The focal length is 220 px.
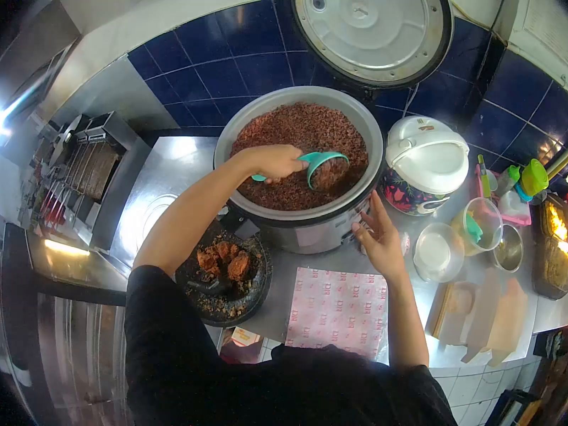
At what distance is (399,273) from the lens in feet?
1.078

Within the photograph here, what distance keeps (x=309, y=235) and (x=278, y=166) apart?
284 mm

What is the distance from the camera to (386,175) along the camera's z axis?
559 millimetres

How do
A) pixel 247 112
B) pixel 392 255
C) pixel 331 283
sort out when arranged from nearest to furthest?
1. pixel 392 255
2. pixel 247 112
3. pixel 331 283

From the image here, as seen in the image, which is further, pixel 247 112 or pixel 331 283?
pixel 331 283

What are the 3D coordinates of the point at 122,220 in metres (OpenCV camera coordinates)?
(-0.811, 0.038, 0.880)

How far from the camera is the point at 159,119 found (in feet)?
3.416

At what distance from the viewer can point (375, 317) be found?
1.749 feet

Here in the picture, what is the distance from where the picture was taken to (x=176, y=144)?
1119 mm

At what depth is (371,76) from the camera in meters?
0.380

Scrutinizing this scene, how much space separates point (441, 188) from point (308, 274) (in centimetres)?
43.7

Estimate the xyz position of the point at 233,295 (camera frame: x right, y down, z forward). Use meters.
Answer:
(-0.154, 0.249, 0.620)

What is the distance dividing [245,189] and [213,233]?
0.310 m

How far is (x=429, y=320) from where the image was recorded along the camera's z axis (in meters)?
0.501

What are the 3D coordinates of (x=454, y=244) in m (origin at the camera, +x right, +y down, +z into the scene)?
(0.506, 0.096, 0.503)

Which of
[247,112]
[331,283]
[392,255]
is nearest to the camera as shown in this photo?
[392,255]

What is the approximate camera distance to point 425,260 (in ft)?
1.746

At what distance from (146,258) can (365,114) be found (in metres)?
0.486

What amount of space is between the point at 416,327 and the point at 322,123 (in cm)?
51.5

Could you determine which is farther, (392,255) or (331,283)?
(331,283)

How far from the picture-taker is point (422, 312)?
0.515 meters

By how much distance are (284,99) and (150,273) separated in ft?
1.621

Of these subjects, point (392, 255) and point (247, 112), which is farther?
point (247, 112)
